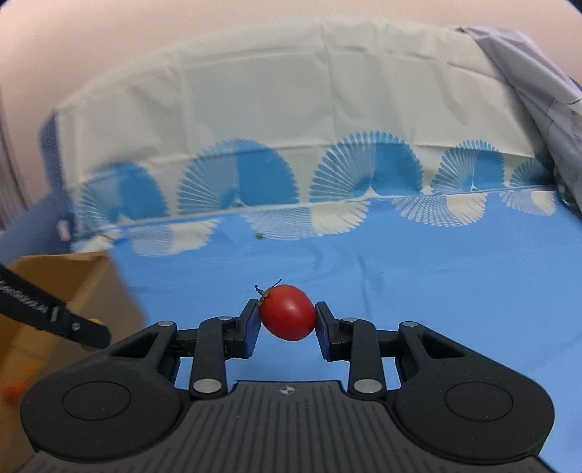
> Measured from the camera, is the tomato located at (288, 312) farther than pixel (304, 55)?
Nope
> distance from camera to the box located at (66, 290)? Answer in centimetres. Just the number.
35.6
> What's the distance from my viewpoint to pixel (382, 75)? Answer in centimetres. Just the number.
49.4
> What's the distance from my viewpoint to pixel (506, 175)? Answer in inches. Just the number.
22.5
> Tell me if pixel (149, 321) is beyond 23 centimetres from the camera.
Yep
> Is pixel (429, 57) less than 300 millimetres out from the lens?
Nope
